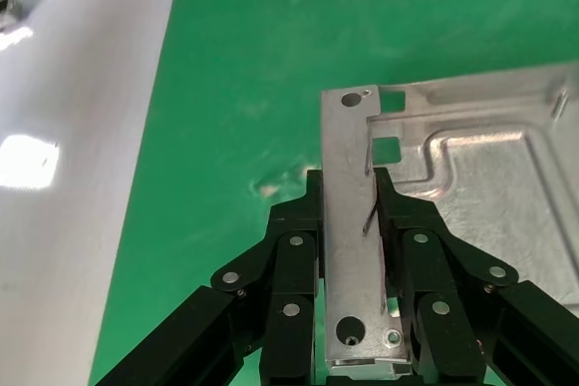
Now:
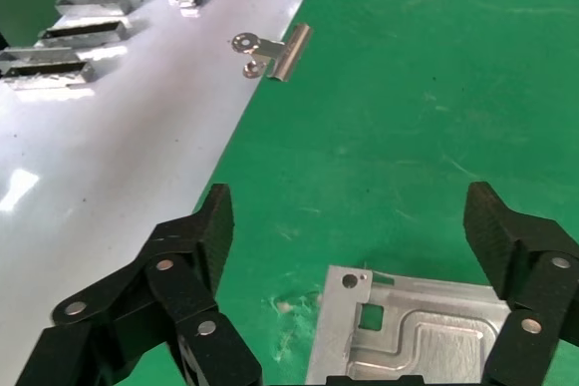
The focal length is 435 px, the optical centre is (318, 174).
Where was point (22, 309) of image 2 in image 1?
[32, 267]
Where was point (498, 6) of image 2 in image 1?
out of view
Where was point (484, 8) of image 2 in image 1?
out of view
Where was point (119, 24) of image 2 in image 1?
out of view
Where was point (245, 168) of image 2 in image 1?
[191, 52]
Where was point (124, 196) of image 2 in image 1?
[94, 130]
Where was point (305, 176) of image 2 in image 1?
[259, 40]
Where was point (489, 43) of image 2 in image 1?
out of view
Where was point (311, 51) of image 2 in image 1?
out of view
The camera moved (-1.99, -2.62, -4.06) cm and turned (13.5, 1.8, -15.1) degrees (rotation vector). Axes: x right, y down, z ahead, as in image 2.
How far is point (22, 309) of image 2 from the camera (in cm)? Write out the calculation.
Same point in image 1: (32, 267)
Lens distortion: small
Corrected for the turn = (32, 267) rotated by (-13.5, -1.8, 15.1) degrees = (-36, 294)
Parallax in x = -36 - 22 = -58 px
Pixels from centre = -36 - 318 = -354 px
Depth = (focal length * move right - pixels from centre * move ahead) / parallax = (435 * (-1.99) - (-354) * (-4.06)) / (-58) = (-865.65 - 1437.24) / (-58) = -2302.89 / (-58) = 39.7 cm
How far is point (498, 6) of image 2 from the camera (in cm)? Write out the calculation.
Same point in image 1: out of view, so can't triangulate
Estimated depth: about 39.5 cm
